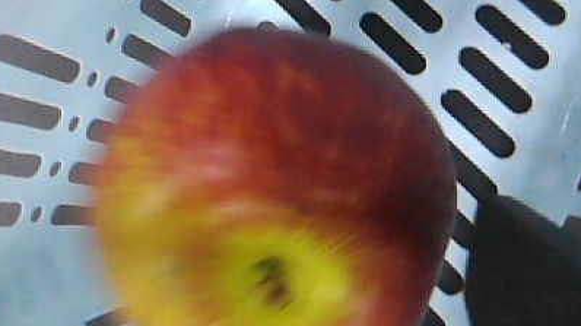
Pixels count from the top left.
> I want to know how far the apple is from the camera.
125 mm.
> How far left or right of the fingertips is the apple?
7 mm right.
> Along the gripper frame's vertical axis, how far is the apple from where the gripper points?
8 mm up.
